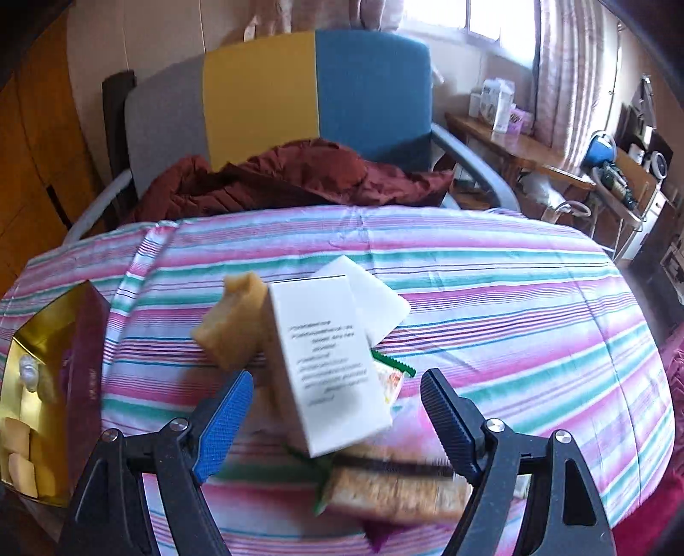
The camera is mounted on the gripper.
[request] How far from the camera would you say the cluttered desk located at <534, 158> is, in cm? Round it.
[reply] 58
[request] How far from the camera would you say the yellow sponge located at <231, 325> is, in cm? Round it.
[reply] 19
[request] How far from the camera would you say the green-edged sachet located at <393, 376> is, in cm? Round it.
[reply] 20
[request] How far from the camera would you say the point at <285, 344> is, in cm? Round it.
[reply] 13
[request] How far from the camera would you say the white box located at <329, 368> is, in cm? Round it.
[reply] 13
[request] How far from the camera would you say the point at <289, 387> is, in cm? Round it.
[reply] 13
